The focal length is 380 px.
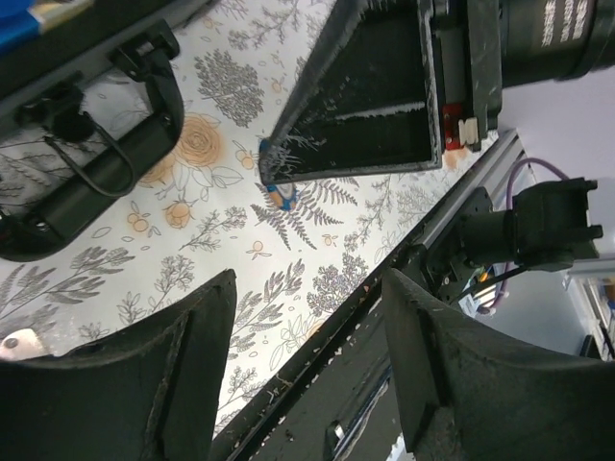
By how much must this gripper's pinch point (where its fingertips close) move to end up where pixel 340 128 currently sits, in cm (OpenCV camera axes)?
(1.3, -6.3, 0.7)

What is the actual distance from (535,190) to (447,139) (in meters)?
0.293

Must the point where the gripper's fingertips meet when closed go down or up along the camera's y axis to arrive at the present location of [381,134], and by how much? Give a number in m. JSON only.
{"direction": "up", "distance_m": 0.059}

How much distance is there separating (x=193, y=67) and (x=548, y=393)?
0.300 meters

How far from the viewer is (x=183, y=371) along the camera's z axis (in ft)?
0.287

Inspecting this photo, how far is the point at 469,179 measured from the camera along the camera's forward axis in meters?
0.528

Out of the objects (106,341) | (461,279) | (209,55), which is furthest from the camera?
(461,279)

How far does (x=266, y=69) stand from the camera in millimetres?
326

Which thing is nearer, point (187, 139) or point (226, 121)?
point (187, 139)

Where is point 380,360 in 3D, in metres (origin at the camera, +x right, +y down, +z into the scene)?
(0.064, 0.123, 0.358)

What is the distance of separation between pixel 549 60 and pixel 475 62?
1.44 inches

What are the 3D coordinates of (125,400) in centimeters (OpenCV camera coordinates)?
(-3.1, 2.7, 6.1)

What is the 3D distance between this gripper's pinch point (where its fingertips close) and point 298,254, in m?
0.169

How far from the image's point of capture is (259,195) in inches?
11.89

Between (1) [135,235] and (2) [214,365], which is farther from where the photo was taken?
(1) [135,235]

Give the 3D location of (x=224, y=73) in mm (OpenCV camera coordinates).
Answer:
(-71, -126, 298)

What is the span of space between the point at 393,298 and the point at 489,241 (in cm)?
35.0

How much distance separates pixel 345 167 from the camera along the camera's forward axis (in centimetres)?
16.1

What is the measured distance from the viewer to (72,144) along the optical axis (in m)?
0.222

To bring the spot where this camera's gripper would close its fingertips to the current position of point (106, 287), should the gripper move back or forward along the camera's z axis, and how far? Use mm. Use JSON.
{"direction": "forward", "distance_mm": 74}

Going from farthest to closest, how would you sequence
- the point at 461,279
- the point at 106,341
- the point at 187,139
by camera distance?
the point at 461,279, the point at 187,139, the point at 106,341

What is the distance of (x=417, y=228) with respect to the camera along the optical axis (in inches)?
17.25

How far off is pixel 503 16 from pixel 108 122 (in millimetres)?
224

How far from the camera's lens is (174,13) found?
0.225 meters

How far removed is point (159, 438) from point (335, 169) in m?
0.118

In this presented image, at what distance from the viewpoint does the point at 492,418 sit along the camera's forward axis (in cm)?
6.0

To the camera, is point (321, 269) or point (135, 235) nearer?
point (135, 235)
